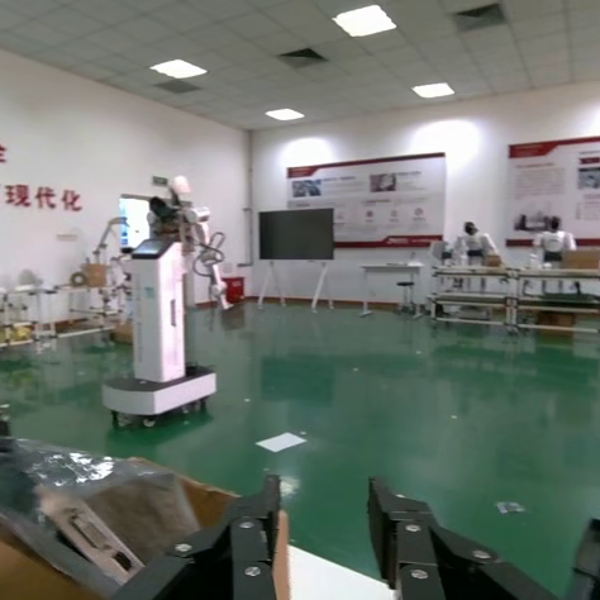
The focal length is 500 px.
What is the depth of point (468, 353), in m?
4.951
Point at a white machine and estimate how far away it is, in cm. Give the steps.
Position in the image: (163, 385)
Edge pixels: (152, 424), (197, 208)
Size in the image = √((197 - 152)² + (424 - 208)²) = 221 px
Real size ≈ 143.2 cm
Distance from the camera = focal length · real size / size in the image = 500 · 143.2 / 221 = 324.0 cm
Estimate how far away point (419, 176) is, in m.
7.033
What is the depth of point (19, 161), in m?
5.624
